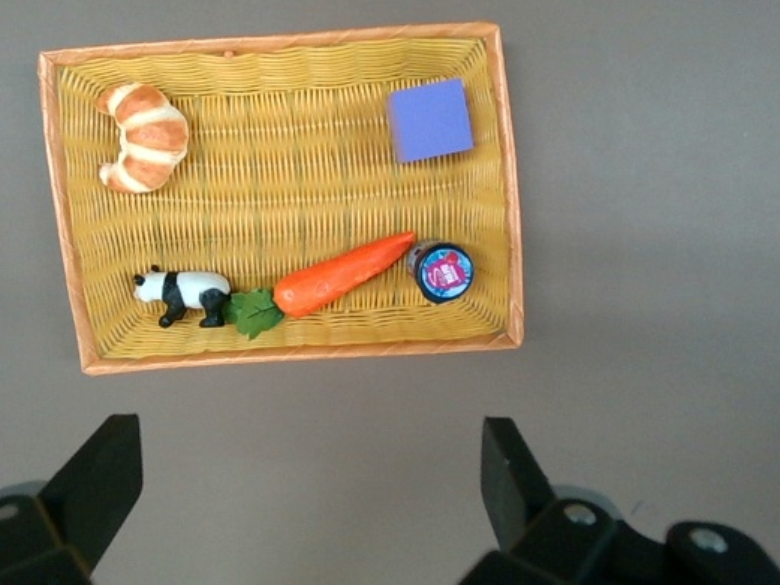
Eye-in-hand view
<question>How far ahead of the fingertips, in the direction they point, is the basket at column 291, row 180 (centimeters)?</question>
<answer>approx. 40.1 centimeters</answer>
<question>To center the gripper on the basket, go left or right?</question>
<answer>left</answer>
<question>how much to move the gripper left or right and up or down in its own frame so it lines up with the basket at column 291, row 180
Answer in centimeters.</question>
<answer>left by 4.5 centimeters and up by 7.7 centimeters</answer>
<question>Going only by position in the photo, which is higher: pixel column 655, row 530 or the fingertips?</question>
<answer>the fingertips</answer>
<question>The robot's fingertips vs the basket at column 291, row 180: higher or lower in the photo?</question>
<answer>lower</answer>
